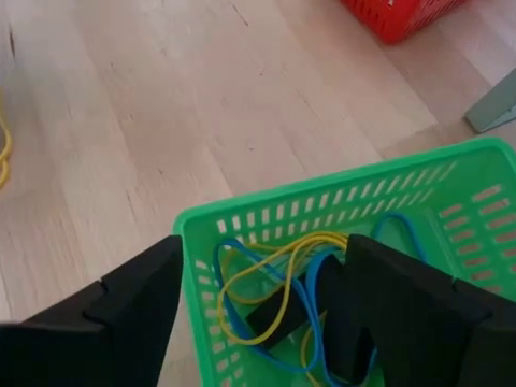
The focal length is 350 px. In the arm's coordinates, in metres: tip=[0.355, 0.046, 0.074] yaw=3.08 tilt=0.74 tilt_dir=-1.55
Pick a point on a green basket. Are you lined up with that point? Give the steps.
Green basket: at (345, 199)
Going straight down, the gripper lands at: (266, 284)
Gap right in the image ≈ 0.039 m
Gap up in the image ≈ 0.036 m
Image right, in the arm's axes = (cos(yaw), sin(yaw)) = (cos(3.08), sin(3.08)) = (-0.998, 0.062)
Image up, in the arm's axes = (-sin(yaw), cos(yaw)) = (-0.062, -0.998)
Move = gap right * image right + gap up * image up = 0.039 * (-0.998, 0.062) + 0.036 * (-0.062, -0.998) = (-0.041, -0.034) m
Goal = tip + move = (0.355, 0.046) + (-0.041, -0.034) = (0.314, 0.012) m
Distance to move = sqrt((-0.041)^2 + (-0.034)^2) = 0.053 m
Lined up (within 0.02 m)? 0.053 >= 0.02, so no
